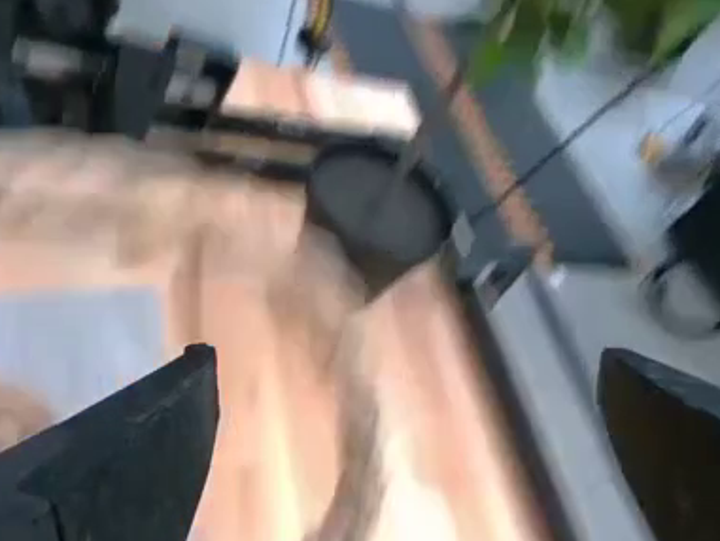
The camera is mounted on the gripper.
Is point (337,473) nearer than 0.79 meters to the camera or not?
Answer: Yep.
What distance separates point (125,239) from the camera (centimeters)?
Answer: About 47.2 centimeters.
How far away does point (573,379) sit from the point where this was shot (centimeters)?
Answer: About 181.4 centimeters.
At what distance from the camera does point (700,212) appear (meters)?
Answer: About 2.314 meters.
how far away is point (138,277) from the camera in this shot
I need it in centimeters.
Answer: About 45.6 centimeters.
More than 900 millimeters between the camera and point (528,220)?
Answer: Yep.
